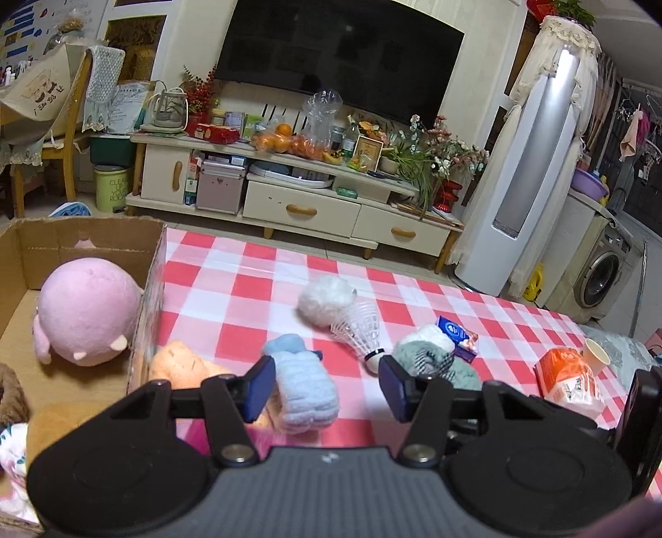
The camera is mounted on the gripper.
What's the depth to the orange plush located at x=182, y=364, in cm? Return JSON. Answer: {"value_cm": 19.2}
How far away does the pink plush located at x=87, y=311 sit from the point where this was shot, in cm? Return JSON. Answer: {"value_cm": 18.4}
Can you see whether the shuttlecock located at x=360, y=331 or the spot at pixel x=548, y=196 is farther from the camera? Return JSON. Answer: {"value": "spot at pixel x=548, y=196"}
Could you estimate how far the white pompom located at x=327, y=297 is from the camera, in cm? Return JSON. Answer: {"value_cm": 34.6}
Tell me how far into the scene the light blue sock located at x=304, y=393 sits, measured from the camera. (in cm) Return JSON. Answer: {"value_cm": 20.7}
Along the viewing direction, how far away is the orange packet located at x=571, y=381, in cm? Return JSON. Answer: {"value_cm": 30.8}
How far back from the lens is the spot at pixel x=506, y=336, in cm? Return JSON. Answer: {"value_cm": 47.3}
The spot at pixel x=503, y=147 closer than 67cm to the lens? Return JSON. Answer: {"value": false}
